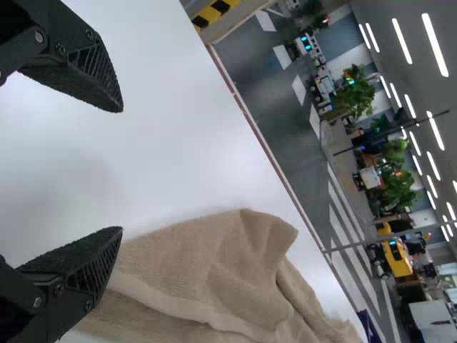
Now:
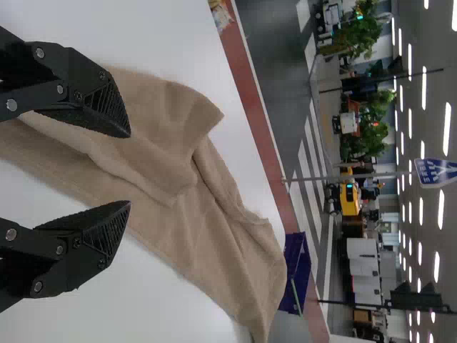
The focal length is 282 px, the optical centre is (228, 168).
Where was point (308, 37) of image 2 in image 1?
[309, 108]
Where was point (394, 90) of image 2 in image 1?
[405, 137]
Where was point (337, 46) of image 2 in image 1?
[338, 110]
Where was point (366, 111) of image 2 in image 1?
[383, 161]
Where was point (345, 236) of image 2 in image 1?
[406, 301]
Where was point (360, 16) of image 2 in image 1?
[352, 81]
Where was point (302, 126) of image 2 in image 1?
[326, 191]
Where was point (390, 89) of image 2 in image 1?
[400, 137]
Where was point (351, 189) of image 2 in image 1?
[395, 245]
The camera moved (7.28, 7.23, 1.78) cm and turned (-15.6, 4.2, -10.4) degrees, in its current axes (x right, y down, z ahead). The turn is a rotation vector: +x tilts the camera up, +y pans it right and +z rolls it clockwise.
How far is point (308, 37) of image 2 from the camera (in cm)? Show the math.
In image 1: (309, 108)
Lens distortion: small
Corrected for the turn = (309, 108) rotated by (15.6, -4.2, 10.4) degrees = (311, 39)
Parallax in x = 311 − 308 = 3 px, too small to triangulate
Estimated depth ≈ 672.7 cm
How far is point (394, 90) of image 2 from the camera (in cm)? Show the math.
In image 1: (405, 137)
Lens distortion: small
Corrected for the turn = (405, 137) rotated by (15.6, -4.2, 10.4) degrees = (395, 91)
Parallax in x = 395 − 394 = 1 px, too small to triangulate
Estimated depth ≈ 1223.2 cm
